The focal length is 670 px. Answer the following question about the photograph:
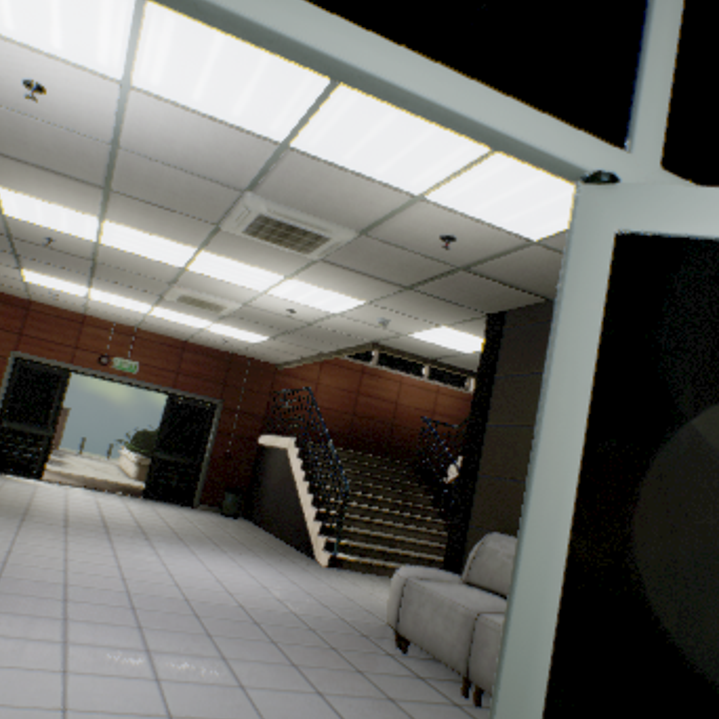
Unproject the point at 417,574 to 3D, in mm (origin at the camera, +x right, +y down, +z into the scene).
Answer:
(496, 1873, 5872)

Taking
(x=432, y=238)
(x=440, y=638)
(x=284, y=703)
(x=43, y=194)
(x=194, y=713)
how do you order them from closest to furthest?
(x=194, y=713)
(x=284, y=703)
(x=440, y=638)
(x=432, y=238)
(x=43, y=194)

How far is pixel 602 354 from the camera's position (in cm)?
123

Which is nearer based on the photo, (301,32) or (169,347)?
(301,32)

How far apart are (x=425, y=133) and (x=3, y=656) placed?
371 cm

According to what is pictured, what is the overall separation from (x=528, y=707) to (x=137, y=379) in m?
13.1

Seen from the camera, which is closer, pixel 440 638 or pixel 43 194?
pixel 440 638

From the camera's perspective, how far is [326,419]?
49.0 ft

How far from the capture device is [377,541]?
10411 millimetres

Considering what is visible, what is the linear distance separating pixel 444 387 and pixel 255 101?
12810 mm

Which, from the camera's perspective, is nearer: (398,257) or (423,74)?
(423,74)

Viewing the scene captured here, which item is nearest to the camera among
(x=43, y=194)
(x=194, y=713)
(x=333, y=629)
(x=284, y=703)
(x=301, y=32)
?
(x=301, y=32)

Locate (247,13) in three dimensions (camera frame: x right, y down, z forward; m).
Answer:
(-0.17, -0.52, 1.02)

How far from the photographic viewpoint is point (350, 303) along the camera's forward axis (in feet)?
26.2

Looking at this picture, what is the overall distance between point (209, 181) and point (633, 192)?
4.35 meters

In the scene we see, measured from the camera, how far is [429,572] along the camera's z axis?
6047mm

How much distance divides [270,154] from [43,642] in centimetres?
335

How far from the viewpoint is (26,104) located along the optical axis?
14.6 ft

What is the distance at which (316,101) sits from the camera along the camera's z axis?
3734mm

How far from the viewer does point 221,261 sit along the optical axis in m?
7.31

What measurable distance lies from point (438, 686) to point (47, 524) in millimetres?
5377

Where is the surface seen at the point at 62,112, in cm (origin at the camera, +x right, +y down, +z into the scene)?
(-200, -166, 446)

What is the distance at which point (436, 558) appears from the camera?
10453 mm
